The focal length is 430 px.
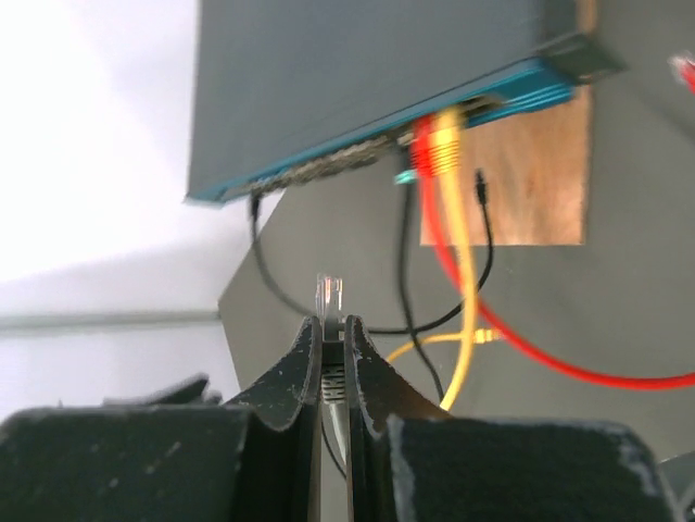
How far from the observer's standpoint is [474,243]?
55.2cm

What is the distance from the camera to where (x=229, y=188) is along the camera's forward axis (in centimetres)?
43.3

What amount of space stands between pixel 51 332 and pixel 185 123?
0.635 metres

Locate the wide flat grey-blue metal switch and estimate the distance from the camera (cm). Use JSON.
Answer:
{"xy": [358, 76], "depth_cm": 25.9}

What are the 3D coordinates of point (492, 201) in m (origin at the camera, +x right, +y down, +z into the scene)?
(0.182, -0.079, 0.532)

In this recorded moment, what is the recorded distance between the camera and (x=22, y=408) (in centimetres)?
86.9

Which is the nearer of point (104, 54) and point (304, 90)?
point (304, 90)

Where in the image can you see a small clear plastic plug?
[328, 291]

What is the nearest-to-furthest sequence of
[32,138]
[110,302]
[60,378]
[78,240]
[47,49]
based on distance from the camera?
[47,49] → [32,138] → [78,240] → [60,378] → [110,302]

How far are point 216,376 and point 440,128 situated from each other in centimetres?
107.4

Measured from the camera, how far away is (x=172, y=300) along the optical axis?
112.4cm

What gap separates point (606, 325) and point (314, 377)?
44.3 cm

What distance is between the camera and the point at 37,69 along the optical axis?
56.6 centimetres

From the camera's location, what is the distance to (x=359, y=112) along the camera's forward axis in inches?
10.08

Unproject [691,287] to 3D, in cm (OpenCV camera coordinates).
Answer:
(31.3, 2.1, 38.3)

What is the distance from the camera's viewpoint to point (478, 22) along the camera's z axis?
19.2cm

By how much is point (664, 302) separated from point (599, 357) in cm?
8.1

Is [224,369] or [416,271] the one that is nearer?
[416,271]

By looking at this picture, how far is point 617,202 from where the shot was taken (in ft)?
1.417
